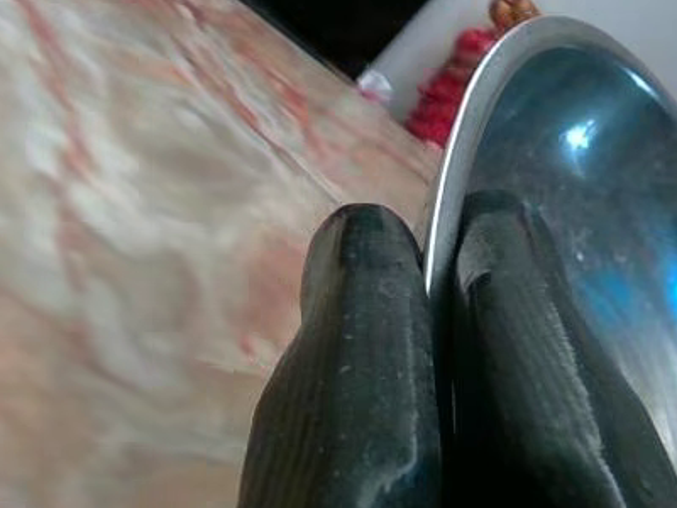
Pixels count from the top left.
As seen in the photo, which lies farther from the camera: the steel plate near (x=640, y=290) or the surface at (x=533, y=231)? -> the steel plate near (x=640, y=290)
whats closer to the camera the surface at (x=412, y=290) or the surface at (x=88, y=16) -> the surface at (x=412, y=290)
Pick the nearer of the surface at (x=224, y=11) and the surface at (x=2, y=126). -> the surface at (x=2, y=126)
